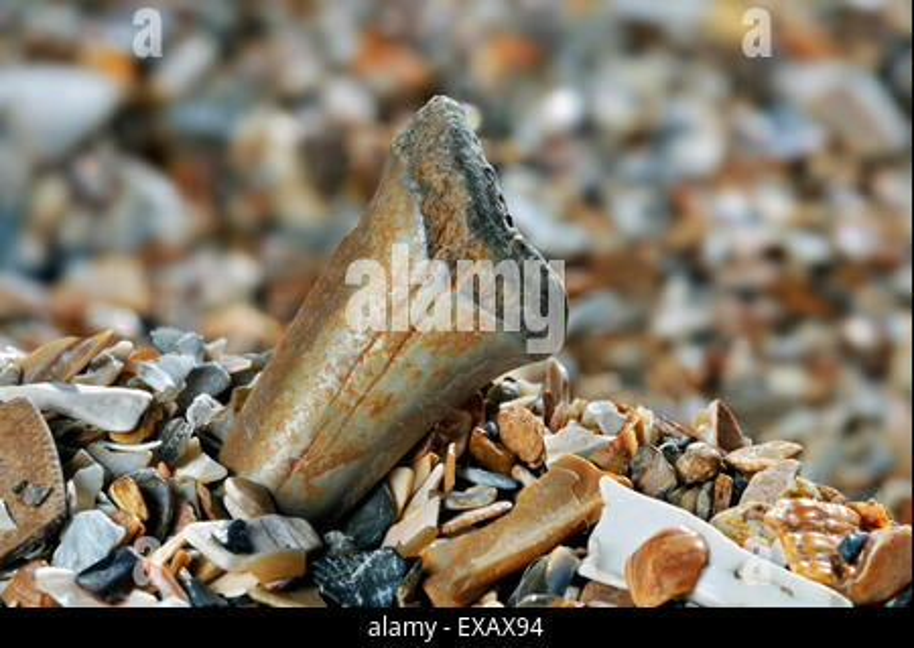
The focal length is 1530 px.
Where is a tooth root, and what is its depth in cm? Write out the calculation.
Position in the image: (382, 374)
Endpoints: (285, 508), (480, 147)
Apparent span = sqrt((480 - 285)^2 + (508 - 147)^2) = 410 px
Physical span ≈ 3.6 cm
Depth = focal length * physical span / apparent span = 1530 * 3.6 / 410 = 13.4 cm
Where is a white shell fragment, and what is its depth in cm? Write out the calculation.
Position in the image: (720, 567)
Endpoints: (600, 523), (850, 606)
Apparent span = sqrt((850 - 600)^2 + (606 - 523)^2) = 263 px
Physical span ≈ 2.2 cm
Depth = focal length * physical span / apparent span = 1530 * 2.2 / 263 = 12.8 cm
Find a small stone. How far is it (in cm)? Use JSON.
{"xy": [665, 565], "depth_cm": 12.3}
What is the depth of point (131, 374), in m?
0.155
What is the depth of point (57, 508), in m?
0.134
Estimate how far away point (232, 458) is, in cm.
14.4
